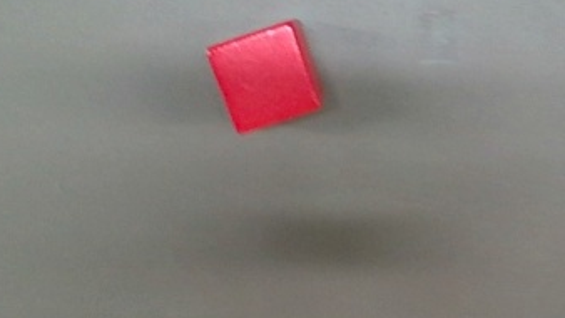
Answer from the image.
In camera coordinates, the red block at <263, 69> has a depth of 34.8cm.
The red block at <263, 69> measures 5.1cm across.
